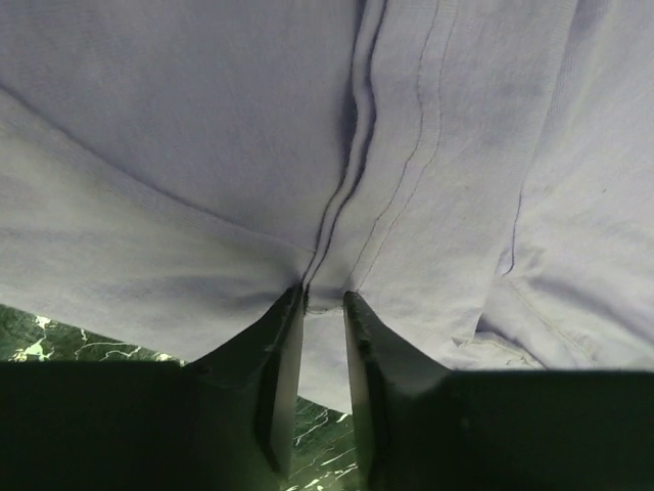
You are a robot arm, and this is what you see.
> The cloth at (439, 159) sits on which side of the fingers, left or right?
Right
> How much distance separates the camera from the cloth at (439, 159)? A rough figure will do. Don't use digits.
Eleven centimetres
